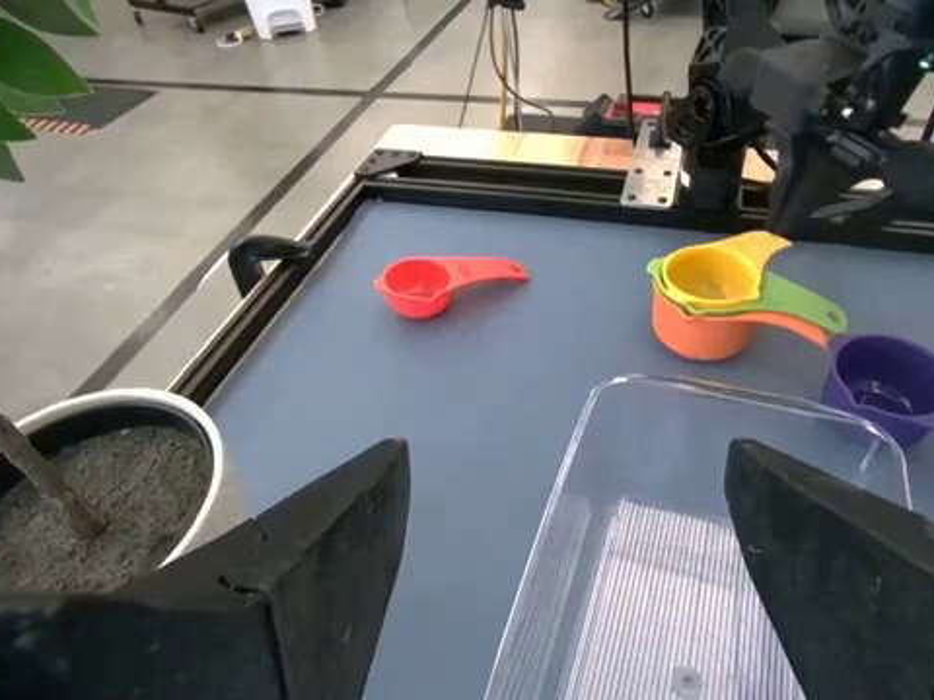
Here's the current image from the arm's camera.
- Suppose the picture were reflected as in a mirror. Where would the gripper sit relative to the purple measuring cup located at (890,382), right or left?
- right
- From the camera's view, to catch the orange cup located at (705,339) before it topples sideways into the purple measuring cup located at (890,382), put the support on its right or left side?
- right
